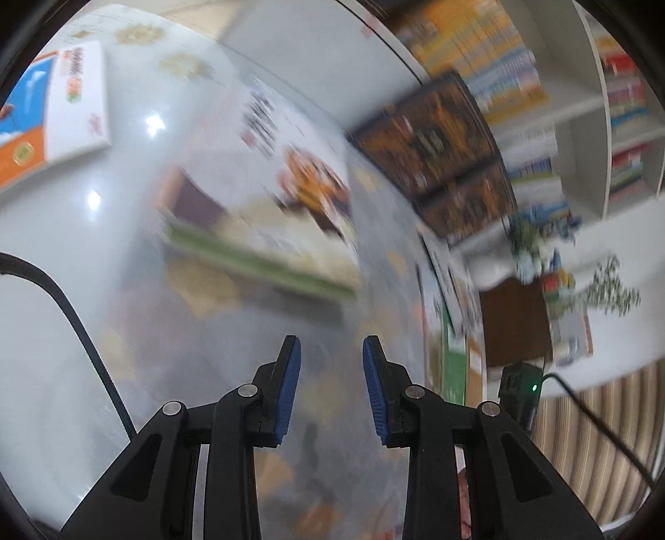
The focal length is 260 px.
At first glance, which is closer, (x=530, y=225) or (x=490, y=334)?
(x=530, y=225)

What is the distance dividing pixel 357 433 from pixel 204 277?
0.206 metres

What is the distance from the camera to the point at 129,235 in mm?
133

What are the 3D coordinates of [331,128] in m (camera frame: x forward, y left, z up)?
(0.379, -0.004, 0.250)

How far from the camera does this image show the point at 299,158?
0.235 meters

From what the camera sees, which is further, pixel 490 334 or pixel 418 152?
pixel 490 334

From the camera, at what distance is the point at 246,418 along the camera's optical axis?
0.067 metres

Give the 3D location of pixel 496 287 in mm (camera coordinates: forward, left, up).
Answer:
(748, -575, -36)

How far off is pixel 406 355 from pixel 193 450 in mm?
306

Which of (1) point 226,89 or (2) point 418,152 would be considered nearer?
(1) point 226,89

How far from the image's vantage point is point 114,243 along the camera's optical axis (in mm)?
124

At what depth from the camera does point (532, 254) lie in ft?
1.866

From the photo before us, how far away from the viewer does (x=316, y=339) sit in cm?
22.4

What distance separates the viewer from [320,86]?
0.338 meters

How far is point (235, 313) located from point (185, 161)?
124 millimetres

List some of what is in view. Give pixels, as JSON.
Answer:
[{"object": "white bookcase", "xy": [582, 104]}, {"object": "black cable", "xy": [75, 315]}, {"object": "pale patterned table", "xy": [83, 258]}]

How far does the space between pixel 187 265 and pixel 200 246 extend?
0.110 ft

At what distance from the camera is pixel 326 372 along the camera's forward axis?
22.1 centimetres
